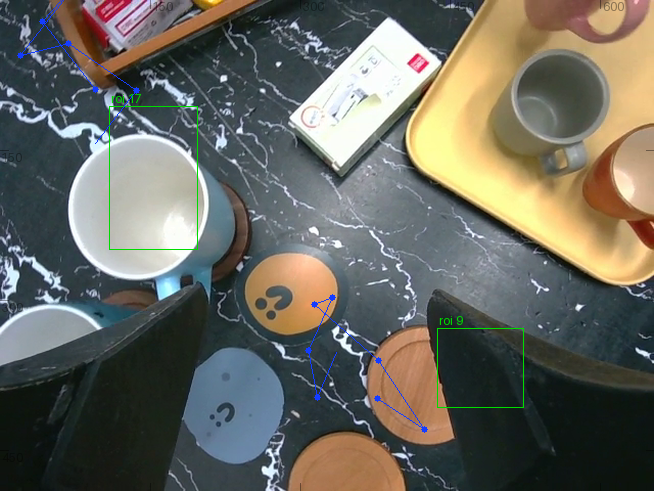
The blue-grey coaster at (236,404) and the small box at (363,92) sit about 0.26 m from each other.
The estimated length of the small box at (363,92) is 0.11 m.
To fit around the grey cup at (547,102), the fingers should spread 0.06 m.
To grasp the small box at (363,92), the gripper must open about 0.06 m.
